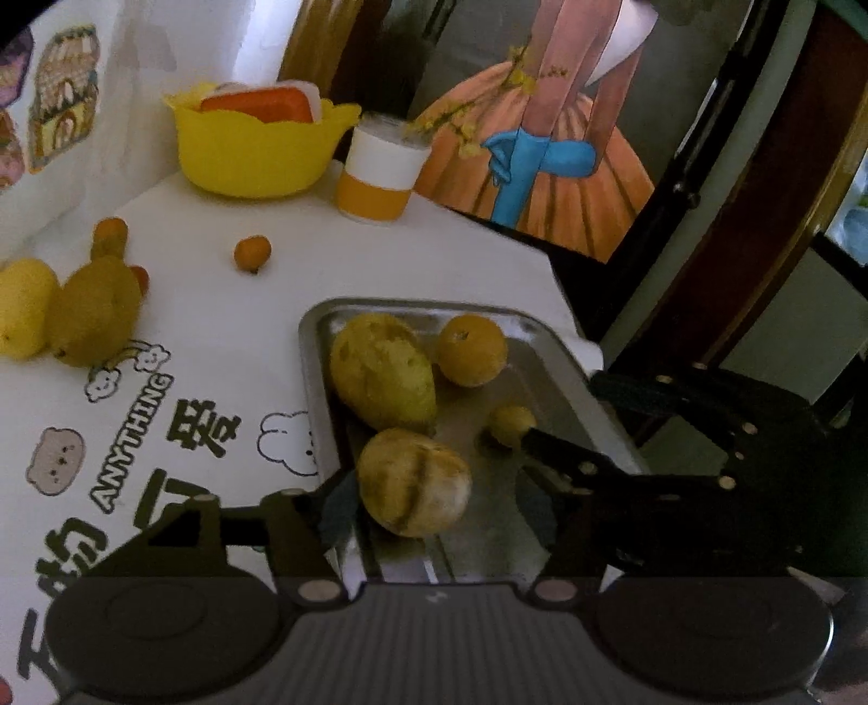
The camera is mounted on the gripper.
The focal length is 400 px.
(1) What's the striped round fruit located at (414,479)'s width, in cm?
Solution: 5.0 cm
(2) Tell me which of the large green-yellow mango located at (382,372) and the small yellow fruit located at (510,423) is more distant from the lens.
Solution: The small yellow fruit
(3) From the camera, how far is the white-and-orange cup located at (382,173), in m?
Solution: 0.358 m
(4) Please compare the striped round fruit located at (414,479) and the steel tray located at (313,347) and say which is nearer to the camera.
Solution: The striped round fruit
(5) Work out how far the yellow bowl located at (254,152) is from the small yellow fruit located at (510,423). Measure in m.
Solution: 0.306 m
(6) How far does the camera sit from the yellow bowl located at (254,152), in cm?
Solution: 28.5 cm
